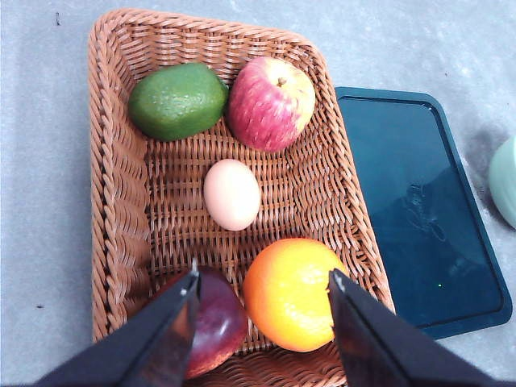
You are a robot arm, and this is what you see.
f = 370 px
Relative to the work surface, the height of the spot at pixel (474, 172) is 0.0 centimeters.
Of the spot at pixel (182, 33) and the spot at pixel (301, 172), the spot at pixel (301, 172) is lower.
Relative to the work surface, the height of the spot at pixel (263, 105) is 7.5 centimeters.
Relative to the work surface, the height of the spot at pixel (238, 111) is 5.6 centimeters.
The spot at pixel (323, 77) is 6.3 centimeters above the work surface.
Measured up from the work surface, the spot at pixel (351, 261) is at 4.7 centimeters.
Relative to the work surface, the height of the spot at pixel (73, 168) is 0.0 centimeters.
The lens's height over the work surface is 29.8 centimeters.
